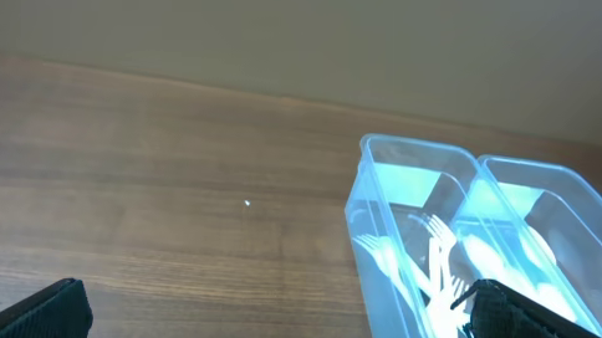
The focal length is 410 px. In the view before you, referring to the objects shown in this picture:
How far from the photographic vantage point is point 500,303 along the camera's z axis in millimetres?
86

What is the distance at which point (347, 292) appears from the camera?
1.284 feet

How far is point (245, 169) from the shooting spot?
1.622 ft

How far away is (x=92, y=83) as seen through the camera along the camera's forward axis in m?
0.560

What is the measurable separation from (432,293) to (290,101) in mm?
367

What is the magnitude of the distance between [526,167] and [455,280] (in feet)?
0.515

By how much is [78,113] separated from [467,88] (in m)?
0.590

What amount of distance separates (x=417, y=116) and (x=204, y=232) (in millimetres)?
452

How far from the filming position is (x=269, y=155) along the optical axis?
52.7cm

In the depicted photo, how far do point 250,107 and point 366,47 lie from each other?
0.197m

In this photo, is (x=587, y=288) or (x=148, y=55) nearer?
(x=587, y=288)

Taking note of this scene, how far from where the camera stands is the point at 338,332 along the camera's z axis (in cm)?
35.7

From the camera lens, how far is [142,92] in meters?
0.572

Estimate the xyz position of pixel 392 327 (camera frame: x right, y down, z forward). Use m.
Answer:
(0.071, 0.123, 0.321)

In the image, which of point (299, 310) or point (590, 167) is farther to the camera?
point (590, 167)

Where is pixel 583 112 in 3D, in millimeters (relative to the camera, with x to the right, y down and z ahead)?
(505, -102, 737)

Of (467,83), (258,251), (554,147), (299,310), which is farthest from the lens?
(554,147)

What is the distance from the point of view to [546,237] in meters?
0.500

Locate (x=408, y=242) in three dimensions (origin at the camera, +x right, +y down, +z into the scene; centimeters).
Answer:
(11.9, 8.2, 45.8)

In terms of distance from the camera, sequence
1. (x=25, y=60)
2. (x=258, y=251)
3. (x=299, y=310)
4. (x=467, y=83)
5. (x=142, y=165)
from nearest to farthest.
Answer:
1. (x=299, y=310)
2. (x=258, y=251)
3. (x=142, y=165)
4. (x=25, y=60)
5. (x=467, y=83)

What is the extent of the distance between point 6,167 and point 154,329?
0.819ft

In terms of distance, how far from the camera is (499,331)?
86 millimetres

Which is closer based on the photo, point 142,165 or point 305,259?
point 305,259
